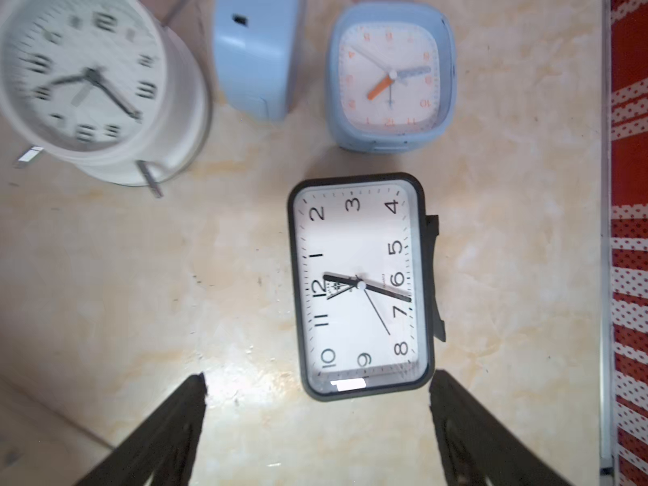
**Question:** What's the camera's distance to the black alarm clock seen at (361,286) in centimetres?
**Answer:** 19.8 centimeters

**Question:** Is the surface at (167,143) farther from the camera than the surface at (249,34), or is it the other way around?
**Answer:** the surface at (167,143)

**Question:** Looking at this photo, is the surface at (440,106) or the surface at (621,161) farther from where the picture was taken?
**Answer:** the surface at (621,161)

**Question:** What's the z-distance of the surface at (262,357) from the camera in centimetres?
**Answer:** 22.5 centimeters

